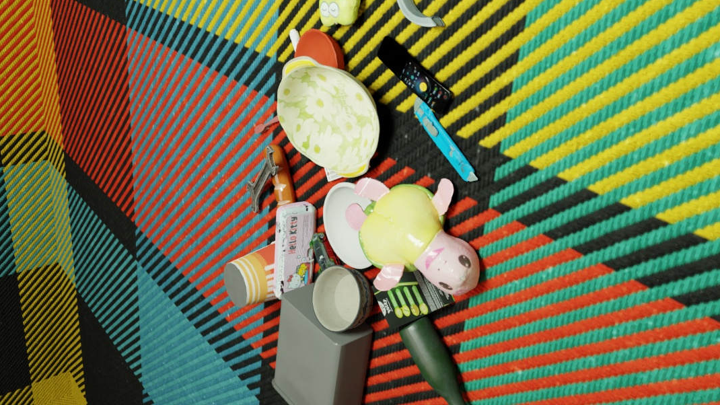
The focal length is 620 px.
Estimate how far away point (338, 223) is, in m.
1.035
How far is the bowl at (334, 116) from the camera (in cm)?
101.0
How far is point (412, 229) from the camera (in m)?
0.880
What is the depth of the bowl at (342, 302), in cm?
109.8
